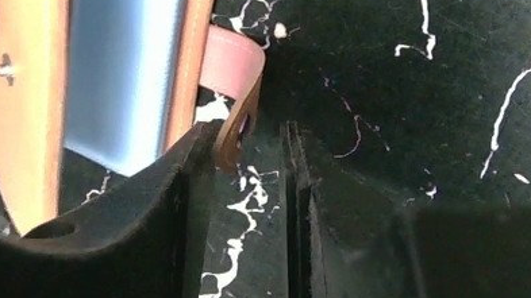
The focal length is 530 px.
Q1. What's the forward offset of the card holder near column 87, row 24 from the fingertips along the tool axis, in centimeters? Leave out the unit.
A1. 2.8

